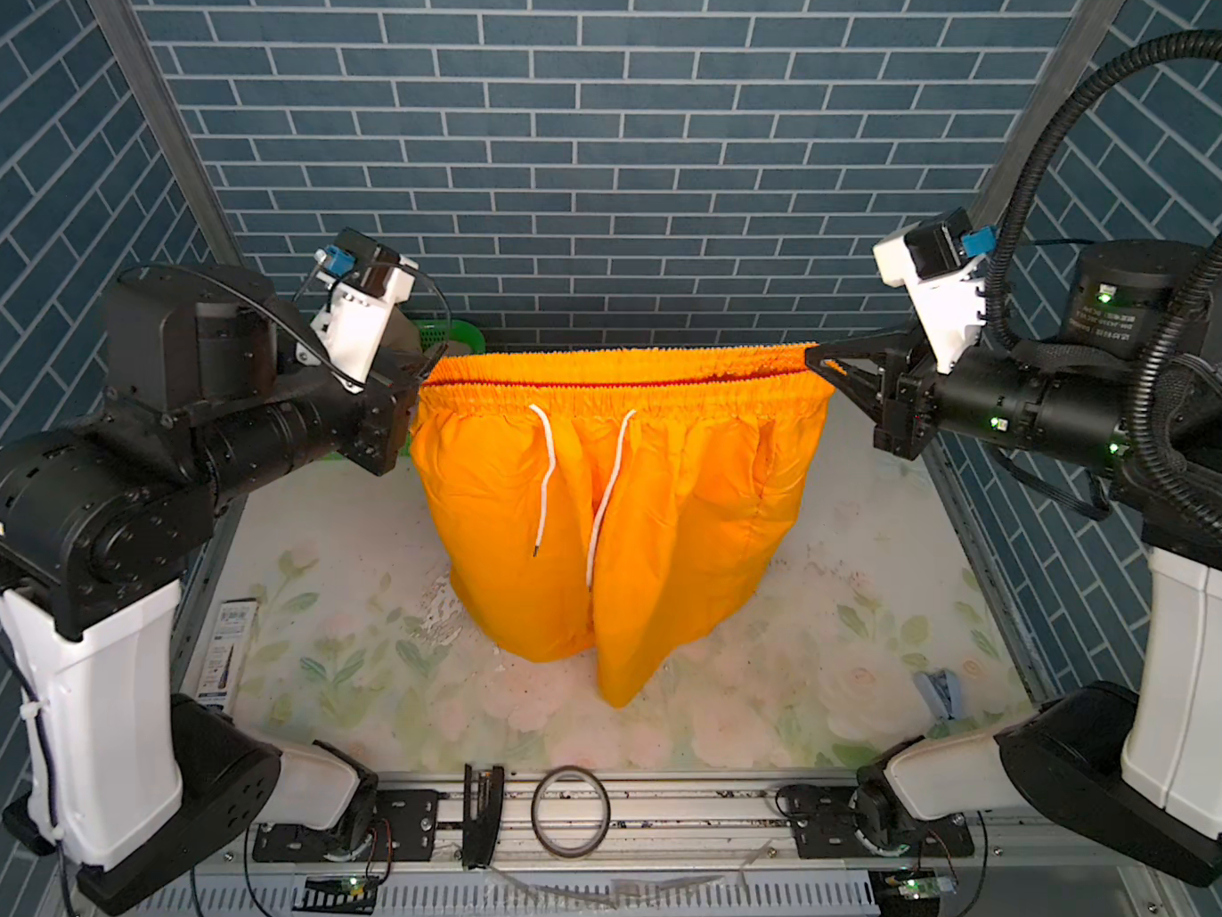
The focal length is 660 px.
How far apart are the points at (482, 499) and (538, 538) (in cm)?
7.4
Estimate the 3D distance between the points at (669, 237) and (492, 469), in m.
0.658
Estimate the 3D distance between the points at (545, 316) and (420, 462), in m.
0.701
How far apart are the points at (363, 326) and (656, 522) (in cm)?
31.6
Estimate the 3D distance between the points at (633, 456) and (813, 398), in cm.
14.8
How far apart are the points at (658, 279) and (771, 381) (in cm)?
68.3
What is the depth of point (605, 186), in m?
1.012
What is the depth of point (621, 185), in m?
1.011
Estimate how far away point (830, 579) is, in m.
0.964
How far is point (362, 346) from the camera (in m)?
0.408
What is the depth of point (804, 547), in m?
0.996
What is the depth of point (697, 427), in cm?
53.5
